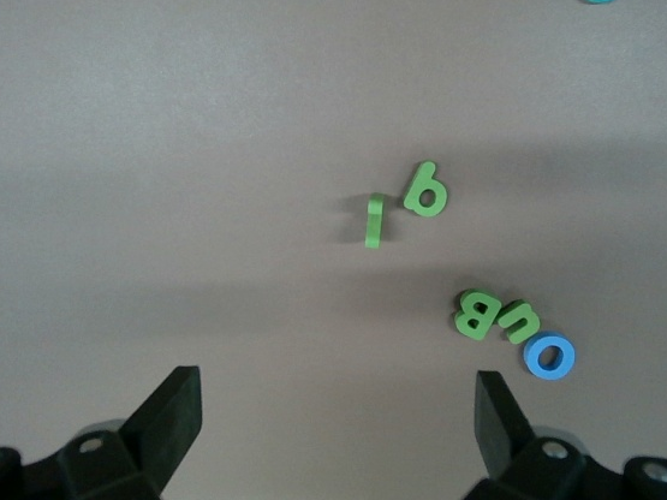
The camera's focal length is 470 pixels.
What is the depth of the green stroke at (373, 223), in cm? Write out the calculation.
Actual span ≈ 3.3 cm
Endpoints: (371, 248), (376, 195)
Span in pixels = √((376 - 371)² + (248 - 195)²) = 53 px
Depth = focal length · actual span / span in pixels = 470 · 3.3 / 53 = 29.3 cm
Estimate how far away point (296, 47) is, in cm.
28.1
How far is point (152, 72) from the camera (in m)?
0.283
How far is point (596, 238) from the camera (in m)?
0.305
